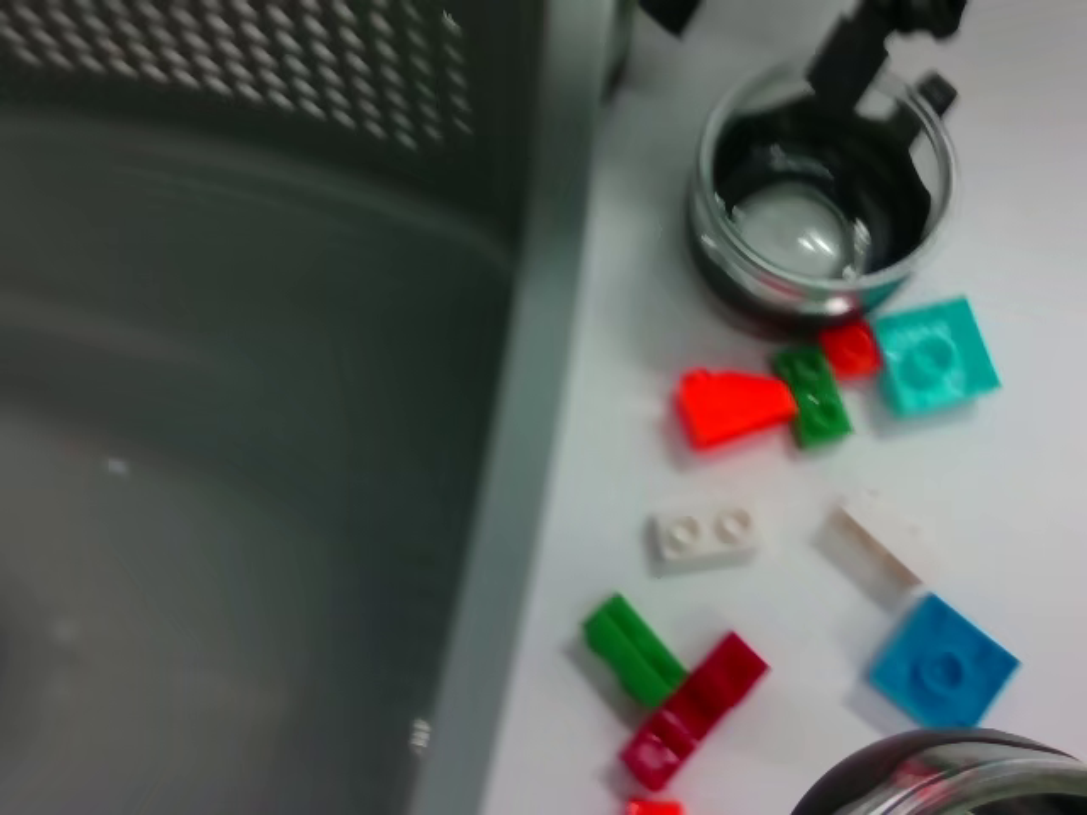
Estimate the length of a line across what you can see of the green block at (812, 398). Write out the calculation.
Actual size ~ 3.1 cm
Endpoints: (797, 348), (826, 442)
Size in pixels = sqrt((826 - 797)**2 + (442 - 348)**2) = 98 px
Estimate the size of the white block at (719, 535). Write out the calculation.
Actual size ~ 3.2 cm
Endpoints: (656, 543), (757, 531)
Size in pixels = sqrt((757 - 656)**2 + (543 - 531)**2) = 102 px
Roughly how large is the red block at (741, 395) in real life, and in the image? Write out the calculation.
Actual size ~ 3.3 cm
Endpoints: (682, 415), (782, 382)
Size in pixels = sqrt((782 - 682)**2 + (415 - 382)**2) = 105 px
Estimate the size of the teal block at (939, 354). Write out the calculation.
Actual size ~ 3.3 cm
Endpoints: (883, 371), (983, 342)
Size in pixels = sqrt((983 - 883)**2 + (371 - 342)**2) = 104 px
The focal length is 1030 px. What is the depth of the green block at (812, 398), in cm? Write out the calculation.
Depth = focal length * actual size / size in pixels = 1030 * 3.1 / 98 = 32.6 cm
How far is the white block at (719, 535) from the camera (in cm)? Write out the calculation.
Depth = focal length * actual size / size in pixels = 1030 * 3.2 / 102 = 32.3 cm
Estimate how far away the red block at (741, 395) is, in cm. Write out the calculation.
Depth = focal length * actual size / size in pixels = 1030 * 3.3 / 105 = 32.4 cm
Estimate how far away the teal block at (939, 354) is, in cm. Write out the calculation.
Depth = focal length * actual size / size in pixels = 1030 * 3.3 / 104 = 32.7 cm
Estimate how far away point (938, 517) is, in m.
0.33
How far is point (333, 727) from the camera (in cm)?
30.7
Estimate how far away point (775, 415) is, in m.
0.32
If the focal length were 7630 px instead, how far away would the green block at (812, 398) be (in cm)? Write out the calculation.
Depth = focal length * actual size / size in pixels = 7630 * 3.1 / 98 = 241.4 cm
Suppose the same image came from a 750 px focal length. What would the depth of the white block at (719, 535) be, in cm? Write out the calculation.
Depth = focal length * actual size / size in pixels = 750 * 3.2 / 102 = 23.5 cm
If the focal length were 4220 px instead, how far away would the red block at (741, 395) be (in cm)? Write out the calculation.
Depth = focal length * actual size / size in pixels = 4220 * 3.3 / 105 = 132.6 cm
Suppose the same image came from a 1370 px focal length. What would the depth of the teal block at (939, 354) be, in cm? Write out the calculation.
Depth = focal length * actual size / size in pixels = 1370 * 3.3 / 104 = 43.5 cm
